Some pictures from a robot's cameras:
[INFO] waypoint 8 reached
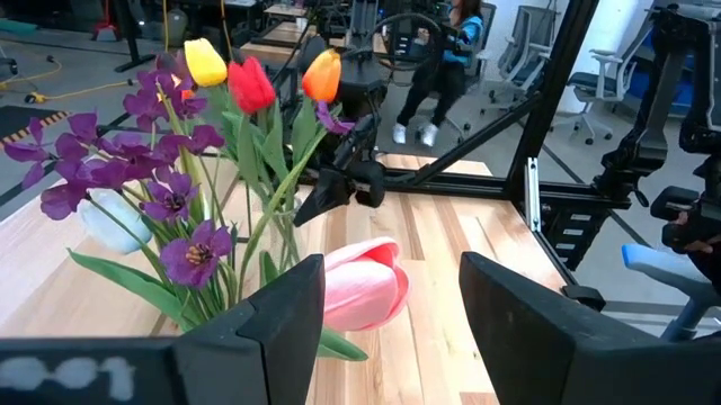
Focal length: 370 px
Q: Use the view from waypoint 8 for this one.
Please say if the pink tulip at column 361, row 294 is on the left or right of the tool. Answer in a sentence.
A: Relative to my fingers, the pink tulip at column 361, row 294 is on my left.
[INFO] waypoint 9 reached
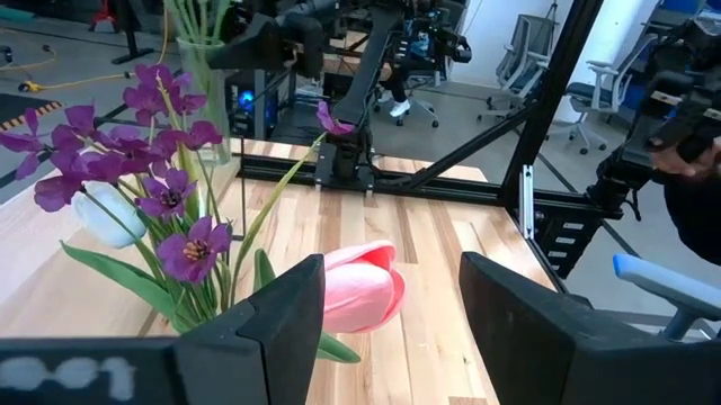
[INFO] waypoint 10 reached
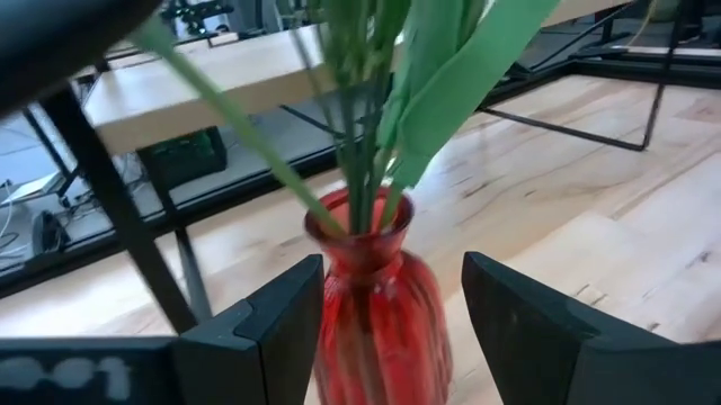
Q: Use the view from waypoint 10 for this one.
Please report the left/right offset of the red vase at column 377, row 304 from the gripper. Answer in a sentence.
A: To be in line with the red vase at column 377, row 304, the fingertips should slide 5 millimetres to the left.
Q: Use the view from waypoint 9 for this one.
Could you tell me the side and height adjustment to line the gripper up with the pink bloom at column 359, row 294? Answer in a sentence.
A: Along its own axes, the gripper should go toward the pink bloom at column 359, row 294 by 11 millimetres to the left and 24 millimetres down.
